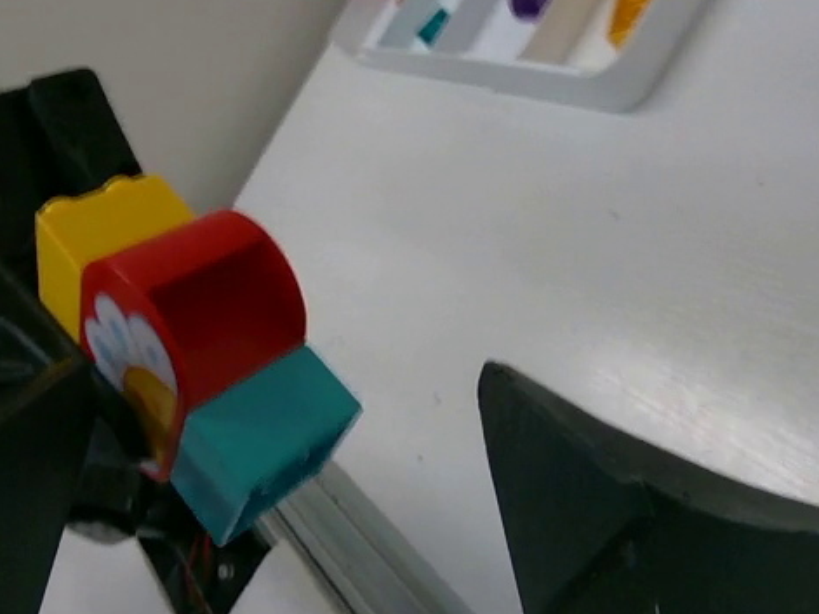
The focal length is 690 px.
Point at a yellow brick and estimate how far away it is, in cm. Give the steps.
Position in the image: (84, 228)
Edges: (40, 295), (151, 175)
Size in pixels = √((151 − 40)² + (295 − 175)²) = 163 px
Real size ≈ 3.9 cm
Distance = focal length × real size ÷ size in pixels = 690 × 3.9 ÷ 163 = 16.5 cm
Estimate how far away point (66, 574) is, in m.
0.72
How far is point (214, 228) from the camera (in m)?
0.14
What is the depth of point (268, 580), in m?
0.49
